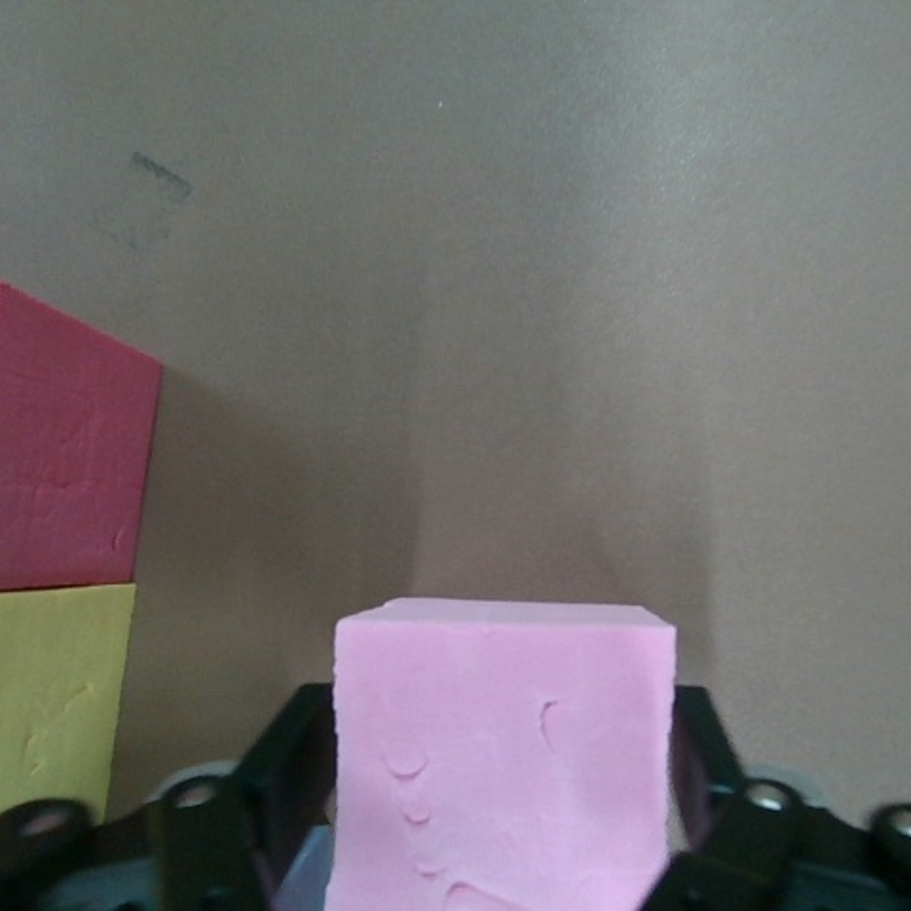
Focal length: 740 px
If I'm facing the camera, should I look to my left or right of the pink cube at (503, 750) to find the yellow cube at (27, 703)?
Answer:
right
Going straight to the pink cube at (503, 750) from the yellow cube at (27, 703), does the wrist move toward the image's right or left side?
Answer:
right
